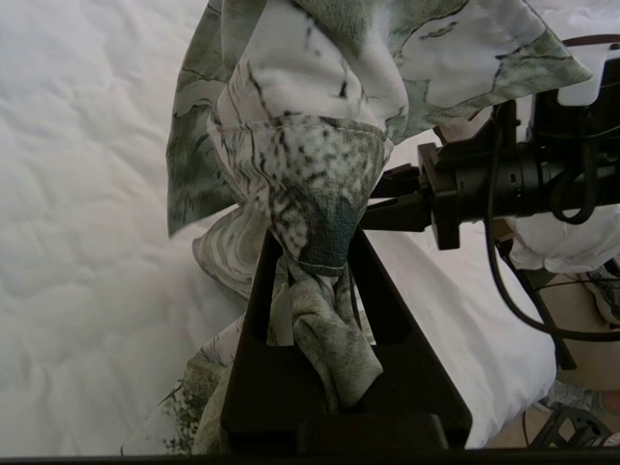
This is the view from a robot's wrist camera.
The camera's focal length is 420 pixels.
The range from the camera to pixel column 92, row 438 is 13 inches.
Comparing pixel column 139, row 334 with pixel column 511, row 157, the nearer to the camera is pixel column 511, row 157.
Relative to the camera, pixel column 119, row 363 sits at a depth of 14 inches.
The Euclidean distance from pixel column 511, row 157 to pixel column 92, row 438 measures 16 inches.
From the viewpoint of this photo, pixel column 19, row 360 is 13 inches away.
Pixel column 159, row 259 sits 16 inches from the camera.
Seen from the camera, pixel column 15, row 307 lies at a depth of 13 inches.
